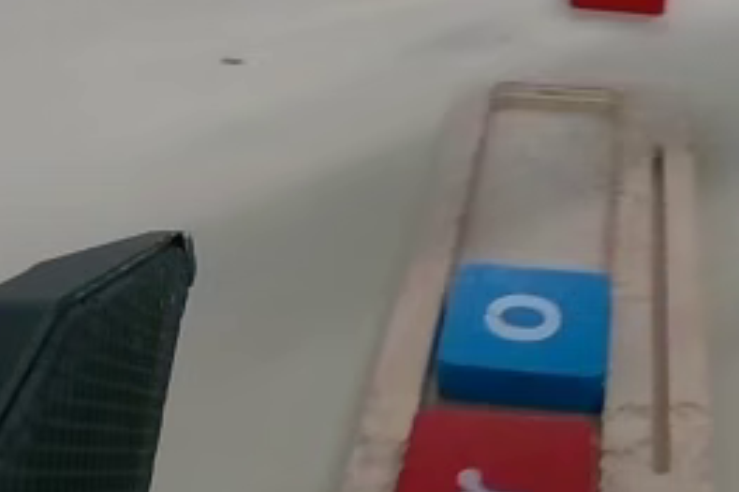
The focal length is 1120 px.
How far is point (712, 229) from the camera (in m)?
0.27
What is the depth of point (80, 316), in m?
0.08
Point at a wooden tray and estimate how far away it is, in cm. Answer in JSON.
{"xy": [560, 175], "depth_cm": 28.7}
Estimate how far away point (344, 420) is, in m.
0.22
